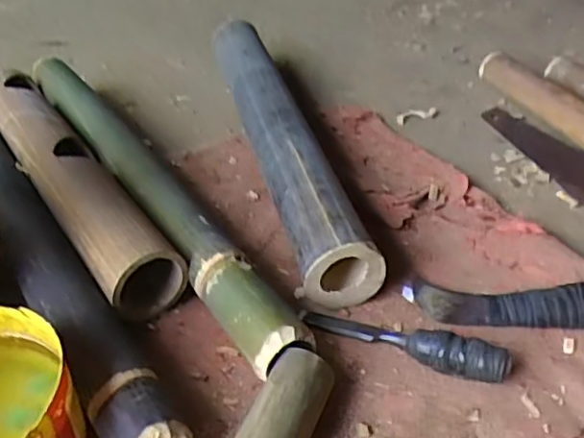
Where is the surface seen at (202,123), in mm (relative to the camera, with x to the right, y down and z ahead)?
(-134, -142, 921)

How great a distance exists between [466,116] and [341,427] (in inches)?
23.29

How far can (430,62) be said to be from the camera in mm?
1103

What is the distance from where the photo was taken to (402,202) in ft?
2.437

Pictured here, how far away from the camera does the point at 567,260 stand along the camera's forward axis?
2.130 ft

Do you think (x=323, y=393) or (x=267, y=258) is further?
(x=267, y=258)

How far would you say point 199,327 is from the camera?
61.1 centimetres

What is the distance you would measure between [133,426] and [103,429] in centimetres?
3.6

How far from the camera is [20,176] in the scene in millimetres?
723

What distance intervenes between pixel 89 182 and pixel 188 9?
0.832 metres

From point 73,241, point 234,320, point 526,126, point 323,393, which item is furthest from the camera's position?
point 526,126

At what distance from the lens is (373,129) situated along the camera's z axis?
91.0cm

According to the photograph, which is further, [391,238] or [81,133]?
[81,133]

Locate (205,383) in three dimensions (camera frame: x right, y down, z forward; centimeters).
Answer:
(-7.9, 14.9, 56.0)

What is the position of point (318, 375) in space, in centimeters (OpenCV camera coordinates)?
(2.2, 12.9, 51.2)

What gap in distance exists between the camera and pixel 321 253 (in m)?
0.581

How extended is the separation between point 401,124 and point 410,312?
388mm

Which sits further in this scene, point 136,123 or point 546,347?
point 136,123

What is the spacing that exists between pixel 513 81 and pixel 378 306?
49.3 centimetres

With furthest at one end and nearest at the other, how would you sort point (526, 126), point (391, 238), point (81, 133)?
point (526, 126) > point (81, 133) > point (391, 238)

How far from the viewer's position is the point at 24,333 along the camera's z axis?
1.687ft

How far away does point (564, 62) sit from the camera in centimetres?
95.9

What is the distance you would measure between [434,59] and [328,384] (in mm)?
778
